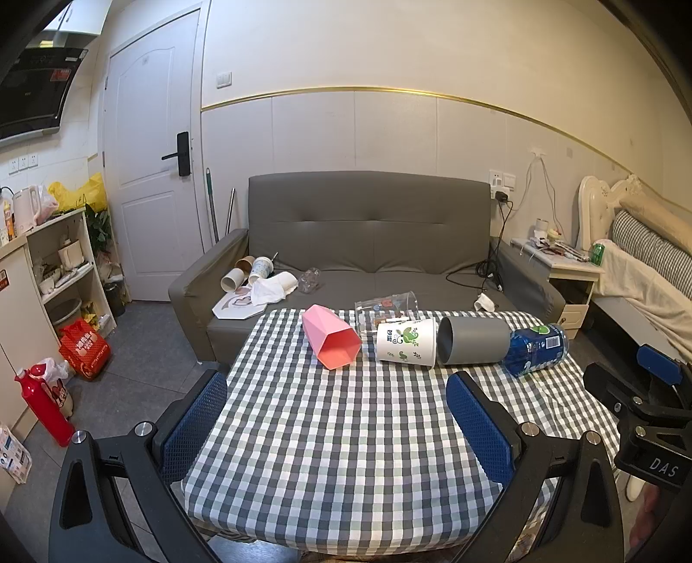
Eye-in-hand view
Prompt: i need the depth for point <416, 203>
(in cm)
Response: Approximately 110.5 centimetres.

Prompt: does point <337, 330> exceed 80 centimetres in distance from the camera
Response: No.

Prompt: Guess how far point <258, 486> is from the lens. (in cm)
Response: I'd estimate 20.9 centimetres.

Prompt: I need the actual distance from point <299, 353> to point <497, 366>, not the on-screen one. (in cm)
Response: Close to 31.2 centimetres.

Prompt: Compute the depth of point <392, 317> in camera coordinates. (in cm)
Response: 40.1 centimetres.

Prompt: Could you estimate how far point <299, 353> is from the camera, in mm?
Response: It's about 401 millimetres away.

